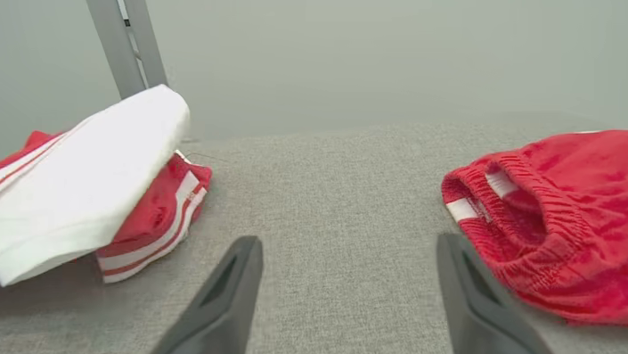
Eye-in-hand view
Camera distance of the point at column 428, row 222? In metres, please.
Roughly 0.275 metres
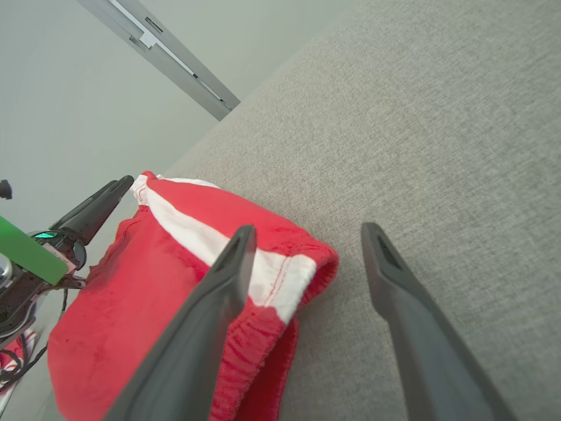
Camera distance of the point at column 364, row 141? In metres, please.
Roughly 0.164 metres
